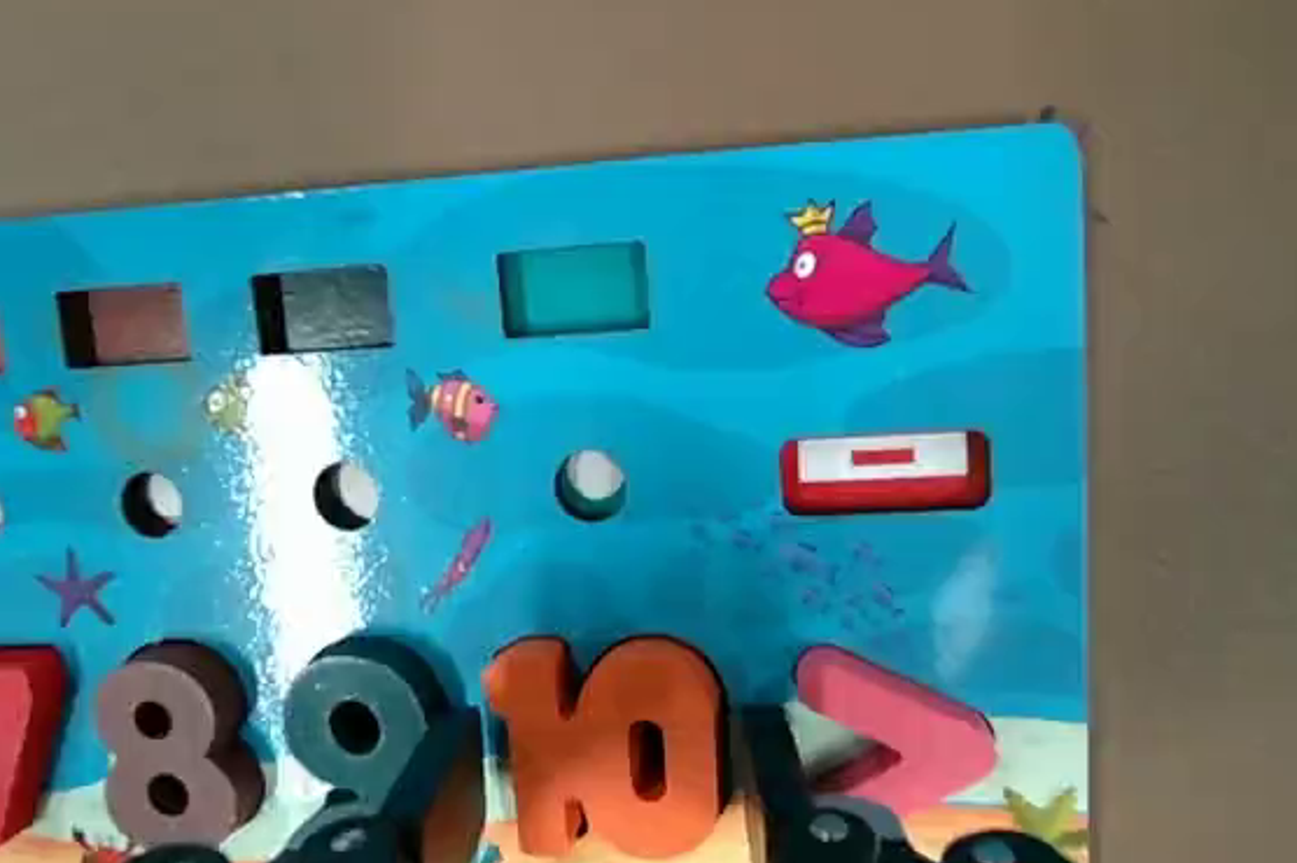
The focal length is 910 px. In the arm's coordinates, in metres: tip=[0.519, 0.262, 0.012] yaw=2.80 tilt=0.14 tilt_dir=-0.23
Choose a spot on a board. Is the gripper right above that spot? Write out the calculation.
Board: pixel (738, 404)
Spot straight below the gripper: (621, 742)
Error right in the image ≈ 0.019 m
Error up in the image ≈ 0.059 m
Image right, in the arm's axes = (cos(yaw), sin(yaw)) = (cos(2.80), sin(2.80)) = (-0.942, 0.335)
Image up, in the arm's axes = (-sin(yaw), cos(yaw)) = (-0.335, -0.942)
Move = error right · image right + error up · image up = 0.019 · (-0.942, 0.335) + 0.059 · (-0.335, -0.942) = (-0.038, -0.049) m
Goal = tip + move = (0.519, 0.262) + (-0.038, -0.049) = (0.481, 0.213) m
Distance to move = √((-0.038)² + (-0.049)²) = 0.062 m
Lined up (within 0.02 m)? 0.062 ≥ 0.02, so no
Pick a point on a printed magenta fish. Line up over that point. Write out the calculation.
Printed magenta fish: pixel (840, 283)
Spot straight below the gripper: (621, 742)
Error right in the image ≈ 0.036 m
Error up in the image ≈ 0.079 m
Image right, in the arm's axes = (cos(yaw), sin(yaw)) = (cos(2.80), sin(2.80)) = (-0.942, 0.335)
Image up, in the arm's axes = (-sin(yaw), cos(yaw)) = (-0.335, -0.942)
Move = error right · image right + error up · image up = 0.036 · (-0.942, 0.335) + 0.079 · (-0.335, -0.942) = (-0.060, -0.062) m
Goal = tip + move = (0.519, 0.262) + (-0.060, -0.062) = (0.459, 0.200) m
Distance to move = √((-0.060)² + (-0.062)²) = 0.086 m
Lined up to begin with (within 0.02 m)? 0.086 ≥ 0.02, so no
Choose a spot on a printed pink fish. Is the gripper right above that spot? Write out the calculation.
Printed pink fish: pixel (463, 404)
Spot straight below the gripper: (621, 742)
Error right in the image ≈ -0.027 m
Error up in the image ≈ 0.058 m
Image right, in the arm's axes = (cos(yaw), sin(yaw)) = (cos(2.80), sin(2.80)) = (-0.942, 0.335)
Image up, in the arm's axes = (-sin(yaw), cos(yaw)) = (-0.335, -0.942)
Move = error right · image right + error up · image up = -0.027 · (-0.942, 0.335) + 0.058 · (-0.335, -0.942) = (0.006, -0.064) m
Goal = tip + move = (0.519, 0.262) + (0.006, -0.064) = (0.525, 0.198) m
Distance to move = √(0.006² + (-0.064)²) = 0.064 m
Lined up (within 0.02 m)? 0.064 ≥ 0.02, so no
